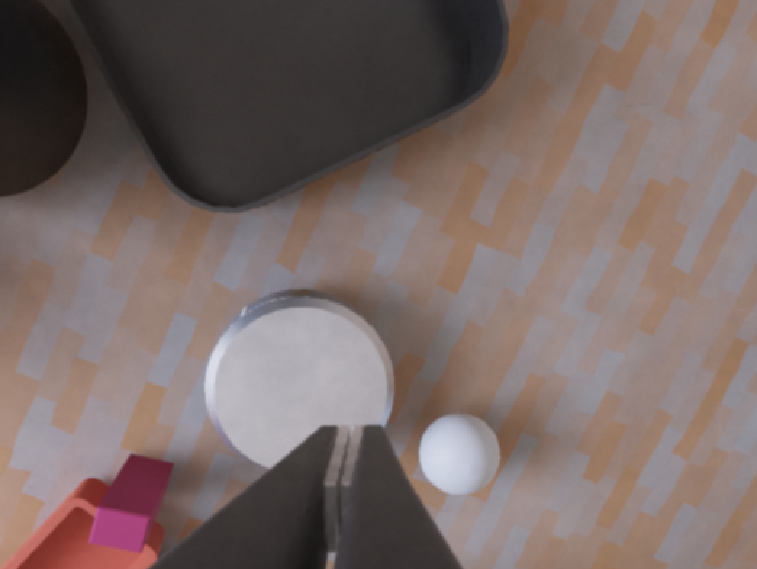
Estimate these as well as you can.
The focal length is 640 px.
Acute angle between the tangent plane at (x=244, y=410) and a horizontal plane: 0 degrees
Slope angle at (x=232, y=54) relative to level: 0 degrees
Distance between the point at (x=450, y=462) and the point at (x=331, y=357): 3.0 inches
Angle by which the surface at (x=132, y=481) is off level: 90 degrees
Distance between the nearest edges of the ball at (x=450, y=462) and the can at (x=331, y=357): 1.0 inches
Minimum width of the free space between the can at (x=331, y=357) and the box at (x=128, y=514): 1.4 inches
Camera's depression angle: 79 degrees
